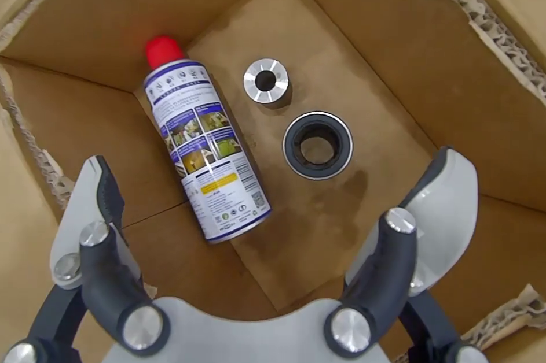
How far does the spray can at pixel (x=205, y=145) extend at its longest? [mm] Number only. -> 197
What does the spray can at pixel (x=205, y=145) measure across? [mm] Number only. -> 59
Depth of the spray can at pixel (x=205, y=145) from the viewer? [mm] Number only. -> 230
